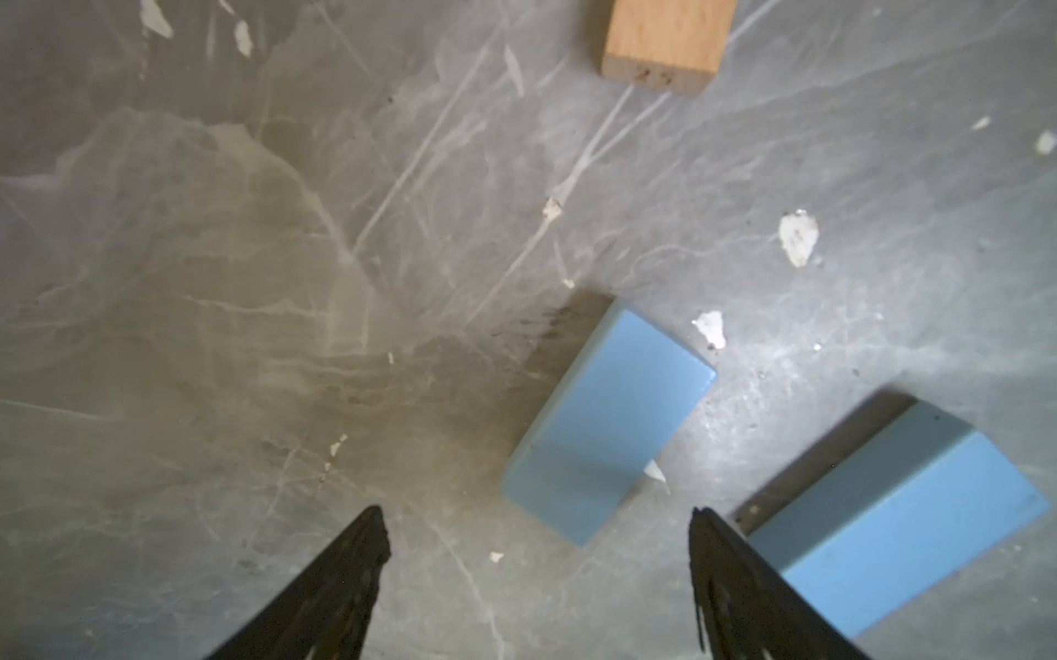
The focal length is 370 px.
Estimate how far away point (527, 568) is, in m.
0.126
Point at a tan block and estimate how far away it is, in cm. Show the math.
Location: (666, 42)
Opposite edges: (609, 26), (723, 50)
Size in pixels = sqrt((723 - 609)^2 + (50 - 26)^2) = 116 px
Real size: about 2.4 cm
Distance from the camera = focal length * real size / size in pixels = 370 * 2.4 / 116 = 7.7 cm
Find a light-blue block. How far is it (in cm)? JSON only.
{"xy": [926, 496], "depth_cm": 9.1}
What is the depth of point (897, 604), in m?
0.099
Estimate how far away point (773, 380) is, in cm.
10.3
